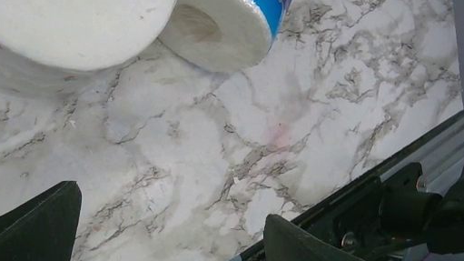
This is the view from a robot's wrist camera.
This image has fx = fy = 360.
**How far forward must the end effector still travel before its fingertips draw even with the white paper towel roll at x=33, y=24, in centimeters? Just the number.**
6.0

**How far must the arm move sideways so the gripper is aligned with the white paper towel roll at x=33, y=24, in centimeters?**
5.5 left

